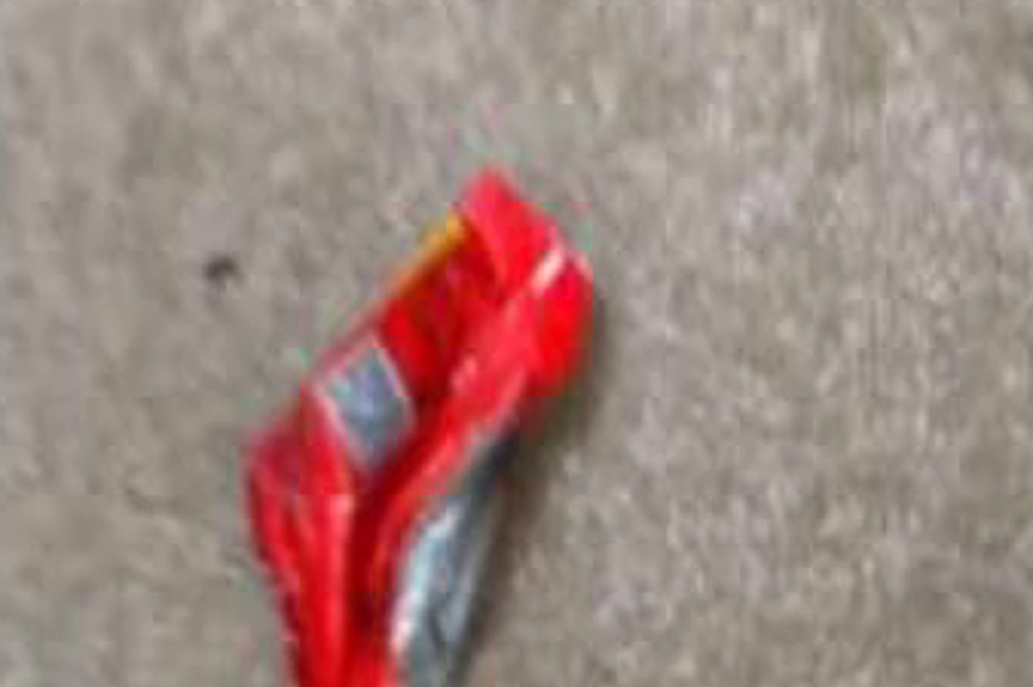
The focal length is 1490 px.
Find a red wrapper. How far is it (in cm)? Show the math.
Position in the image: (414, 474)
Endpoints: (268, 425), (497, 518)
Apparent size = √((497 - 268)² + (518 - 425)²) = 247 px
Physical size ≈ 3.9 cm
Depth = focal length × physical size / apparent size = 1490 × 3.9 / 247 = 23.5 cm
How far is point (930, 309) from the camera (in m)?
0.242
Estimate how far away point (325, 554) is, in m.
0.228
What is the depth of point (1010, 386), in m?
0.235
